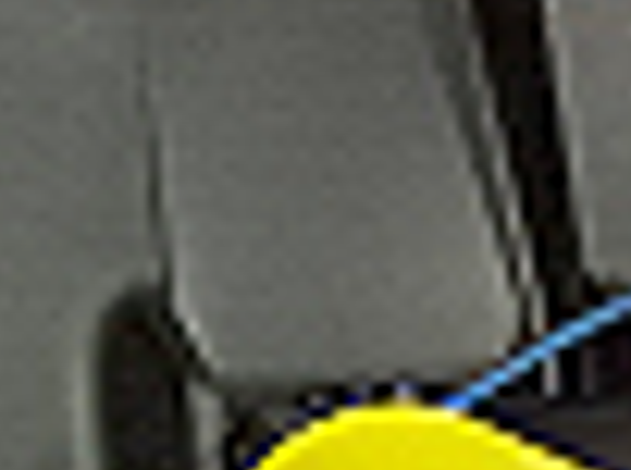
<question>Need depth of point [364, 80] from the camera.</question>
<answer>54.1 centimetres.</answer>
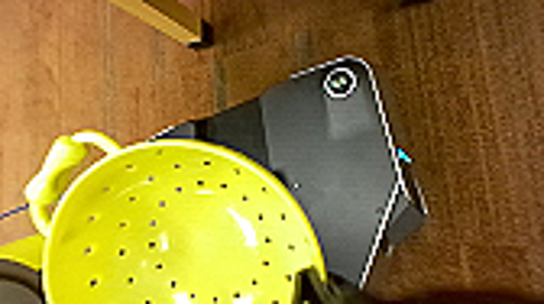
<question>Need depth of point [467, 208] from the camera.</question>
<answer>65.9 centimetres.</answer>
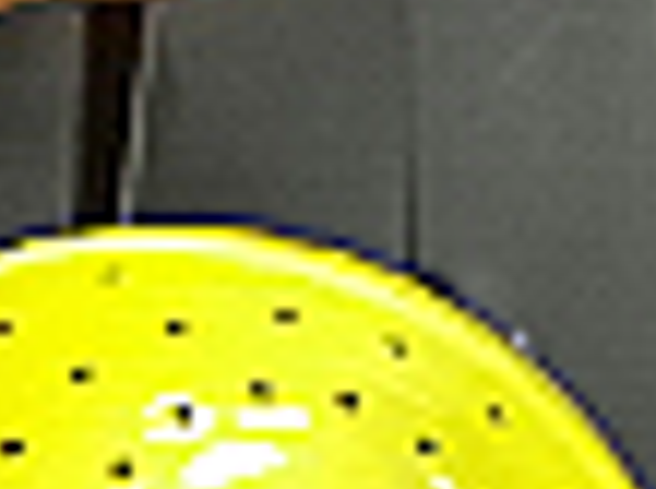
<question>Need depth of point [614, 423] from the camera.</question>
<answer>42.1 centimetres.</answer>
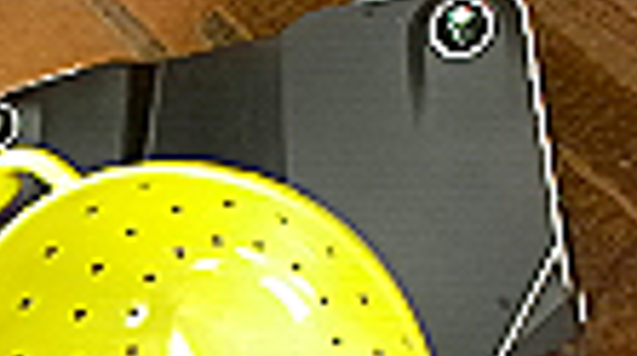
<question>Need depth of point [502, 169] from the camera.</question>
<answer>40.6 centimetres.</answer>
